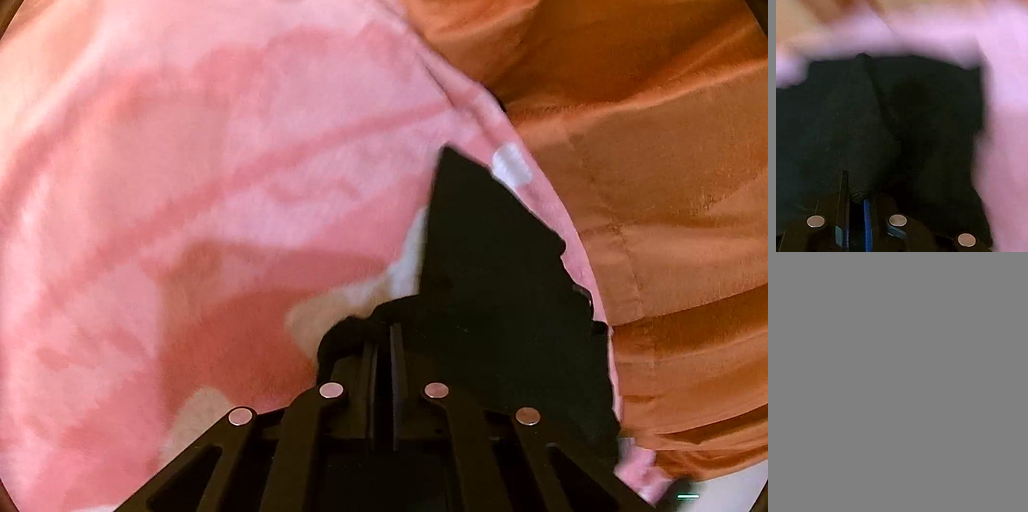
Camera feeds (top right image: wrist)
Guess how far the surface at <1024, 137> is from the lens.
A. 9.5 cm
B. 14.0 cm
B. 14.0 cm
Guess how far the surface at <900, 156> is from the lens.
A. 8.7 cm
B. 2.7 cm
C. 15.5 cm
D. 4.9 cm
C. 15.5 cm
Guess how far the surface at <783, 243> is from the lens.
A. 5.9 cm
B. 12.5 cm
A. 5.9 cm
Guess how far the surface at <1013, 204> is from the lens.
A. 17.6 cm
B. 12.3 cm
B. 12.3 cm
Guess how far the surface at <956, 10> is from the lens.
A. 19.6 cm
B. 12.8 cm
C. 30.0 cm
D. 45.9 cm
A. 19.6 cm
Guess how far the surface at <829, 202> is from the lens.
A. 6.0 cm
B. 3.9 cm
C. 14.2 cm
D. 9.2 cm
D. 9.2 cm
